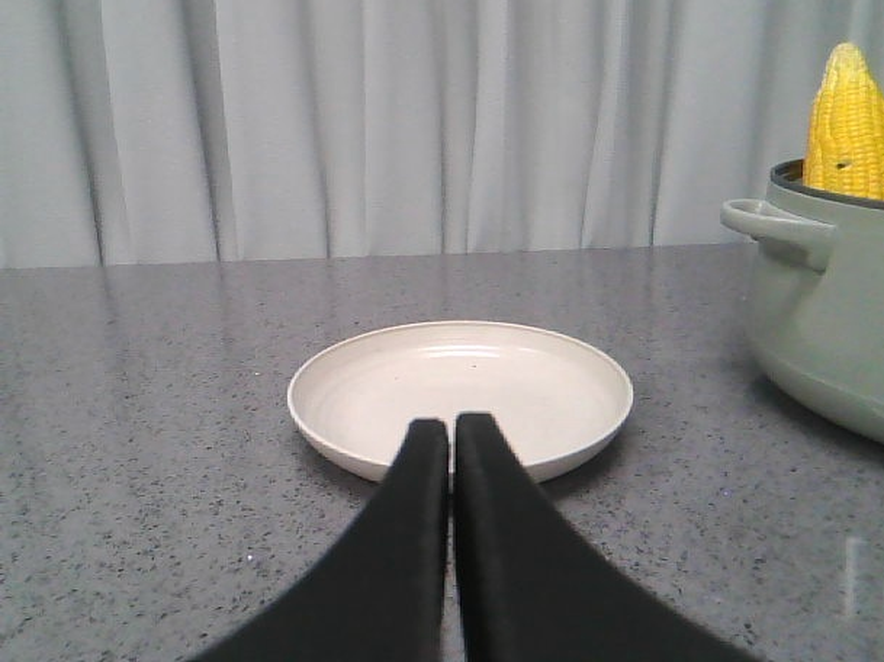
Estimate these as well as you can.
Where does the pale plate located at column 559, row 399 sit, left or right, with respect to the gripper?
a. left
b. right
b

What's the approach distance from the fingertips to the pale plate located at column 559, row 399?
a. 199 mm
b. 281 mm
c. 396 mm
b

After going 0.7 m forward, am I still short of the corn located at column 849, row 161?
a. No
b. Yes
a

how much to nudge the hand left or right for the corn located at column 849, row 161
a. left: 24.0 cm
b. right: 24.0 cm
b

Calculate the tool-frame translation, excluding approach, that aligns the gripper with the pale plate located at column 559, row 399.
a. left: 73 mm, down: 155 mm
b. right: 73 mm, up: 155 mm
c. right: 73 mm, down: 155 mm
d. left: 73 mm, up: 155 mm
c

